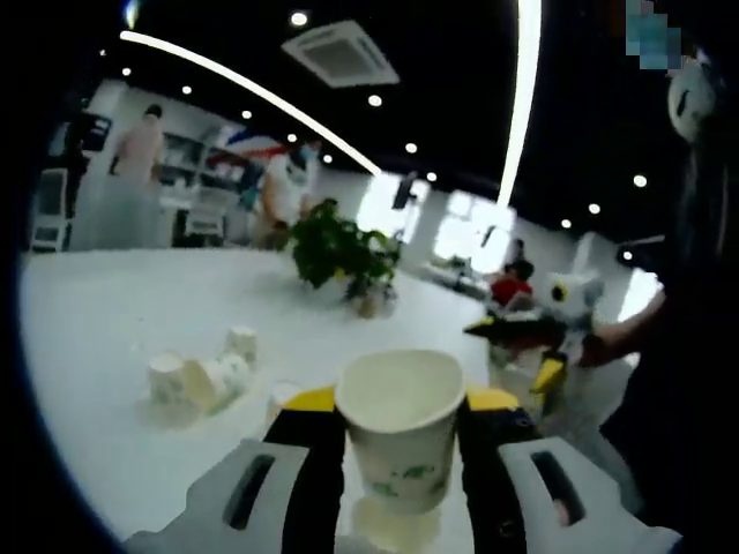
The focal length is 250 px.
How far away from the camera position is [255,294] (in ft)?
2.135

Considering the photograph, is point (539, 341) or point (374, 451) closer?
point (374, 451)

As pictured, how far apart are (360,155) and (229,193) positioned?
3456mm

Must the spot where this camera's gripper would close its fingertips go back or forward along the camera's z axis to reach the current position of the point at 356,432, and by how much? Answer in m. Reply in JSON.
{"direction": "back", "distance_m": 0.038}

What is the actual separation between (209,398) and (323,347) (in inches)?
12.39

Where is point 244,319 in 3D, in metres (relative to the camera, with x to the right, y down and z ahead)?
(-0.357, 0.082, 0.497)

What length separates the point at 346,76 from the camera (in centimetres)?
183.3

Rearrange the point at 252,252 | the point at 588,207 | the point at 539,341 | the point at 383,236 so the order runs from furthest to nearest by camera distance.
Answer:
1. the point at 588,207
2. the point at 252,252
3. the point at 383,236
4. the point at 539,341

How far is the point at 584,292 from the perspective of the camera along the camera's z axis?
0.252 meters

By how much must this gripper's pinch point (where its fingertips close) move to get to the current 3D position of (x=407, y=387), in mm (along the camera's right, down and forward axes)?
(8, -4, -21)

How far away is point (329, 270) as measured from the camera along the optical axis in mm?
727

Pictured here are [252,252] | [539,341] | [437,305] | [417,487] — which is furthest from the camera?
[437,305]

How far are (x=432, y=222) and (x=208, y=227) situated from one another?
436.7 cm

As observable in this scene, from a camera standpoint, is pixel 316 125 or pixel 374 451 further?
pixel 316 125

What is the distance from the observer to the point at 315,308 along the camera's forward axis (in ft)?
2.375

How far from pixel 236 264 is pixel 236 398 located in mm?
719

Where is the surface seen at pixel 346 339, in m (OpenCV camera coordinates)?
(-0.124, 0.142, 0.607)

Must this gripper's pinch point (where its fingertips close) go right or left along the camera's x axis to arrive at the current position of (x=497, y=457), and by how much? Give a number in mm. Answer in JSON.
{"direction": "right", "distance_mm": 33}

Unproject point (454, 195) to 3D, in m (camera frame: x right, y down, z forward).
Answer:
(1.305, -1.966, 5.128)

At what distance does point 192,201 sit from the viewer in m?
1.846

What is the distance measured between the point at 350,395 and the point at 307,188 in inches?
67.48

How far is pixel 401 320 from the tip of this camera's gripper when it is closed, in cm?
77.4

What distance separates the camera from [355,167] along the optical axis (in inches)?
218.66

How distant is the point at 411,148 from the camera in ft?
13.266

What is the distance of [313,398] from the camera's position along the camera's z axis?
9.5 cm

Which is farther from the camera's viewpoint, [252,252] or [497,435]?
[252,252]

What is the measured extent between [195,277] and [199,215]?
218.6 centimetres
